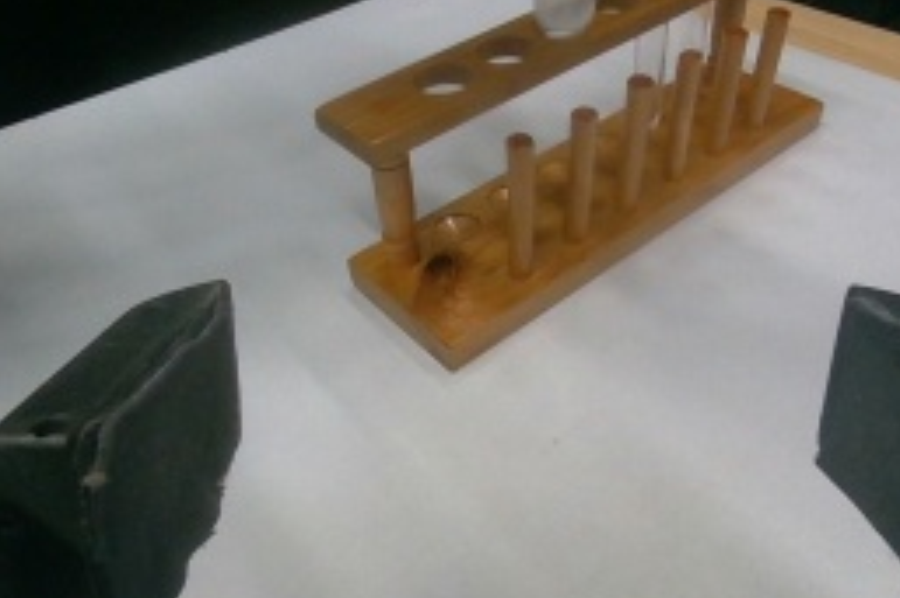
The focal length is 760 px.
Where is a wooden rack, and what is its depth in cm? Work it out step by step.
Position in the image: (474, 264)
Opposite edges: (530, 15), (632, 246)
Size in the image = √((632 - 530)² + (246 - 15)²) = 253 px
True size ≈ 10.1 cm
Depth = focal length × true size / size in the image = 760 × 10.1 / 253 = 30.3 cm
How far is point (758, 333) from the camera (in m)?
0.284
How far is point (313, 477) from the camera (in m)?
0.252
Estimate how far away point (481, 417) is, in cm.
26.5
